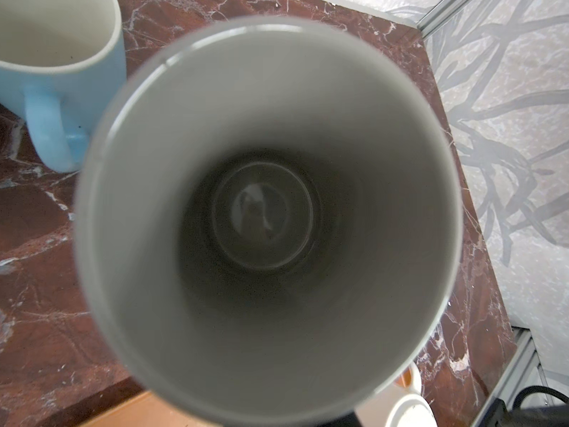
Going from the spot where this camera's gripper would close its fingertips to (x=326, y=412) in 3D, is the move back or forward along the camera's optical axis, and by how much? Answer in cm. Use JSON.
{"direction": "back", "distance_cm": 4.3}

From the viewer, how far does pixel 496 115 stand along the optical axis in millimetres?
510

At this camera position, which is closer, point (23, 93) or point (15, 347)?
point (23, 93)

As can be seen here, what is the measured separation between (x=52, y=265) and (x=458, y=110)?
2.510ft

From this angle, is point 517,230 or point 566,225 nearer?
point 566,225

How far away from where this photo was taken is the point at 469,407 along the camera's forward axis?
0.39 meters

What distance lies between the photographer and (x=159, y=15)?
260mm

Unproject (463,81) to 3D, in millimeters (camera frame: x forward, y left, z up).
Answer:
(547, -428, 293)

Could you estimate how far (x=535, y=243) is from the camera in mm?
499

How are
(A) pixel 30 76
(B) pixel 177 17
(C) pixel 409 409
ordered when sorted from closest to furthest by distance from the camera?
(A) pixel 30 76
(C) pixel 409 409
(B) pixel 177 17

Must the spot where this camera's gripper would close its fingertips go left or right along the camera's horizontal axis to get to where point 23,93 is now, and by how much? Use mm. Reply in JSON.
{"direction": "left", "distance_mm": 137}

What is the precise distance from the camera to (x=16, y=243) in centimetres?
18.4

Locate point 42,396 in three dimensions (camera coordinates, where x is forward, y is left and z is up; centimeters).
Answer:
(17.7, 17.0, -12.1)

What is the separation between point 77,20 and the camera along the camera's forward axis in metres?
0.17

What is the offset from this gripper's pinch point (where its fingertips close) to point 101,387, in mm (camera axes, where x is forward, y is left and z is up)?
(97, 144, -75)

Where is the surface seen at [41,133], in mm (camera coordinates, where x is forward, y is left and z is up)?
(128, 124, 38)

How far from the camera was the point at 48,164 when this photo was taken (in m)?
0.14

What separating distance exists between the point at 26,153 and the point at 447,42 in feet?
2.55

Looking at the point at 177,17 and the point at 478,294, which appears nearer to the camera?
the point at 177,17

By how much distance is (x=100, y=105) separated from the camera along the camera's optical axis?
0.16 metres

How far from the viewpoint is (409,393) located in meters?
0.23

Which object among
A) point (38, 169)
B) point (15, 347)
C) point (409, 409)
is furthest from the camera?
point (409, 409)

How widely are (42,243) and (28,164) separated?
59mm

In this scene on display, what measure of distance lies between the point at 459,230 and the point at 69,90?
190 mm

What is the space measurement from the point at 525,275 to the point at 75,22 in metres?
0.82

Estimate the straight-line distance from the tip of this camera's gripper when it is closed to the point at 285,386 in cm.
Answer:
3.7

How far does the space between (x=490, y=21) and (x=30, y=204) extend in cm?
79.1
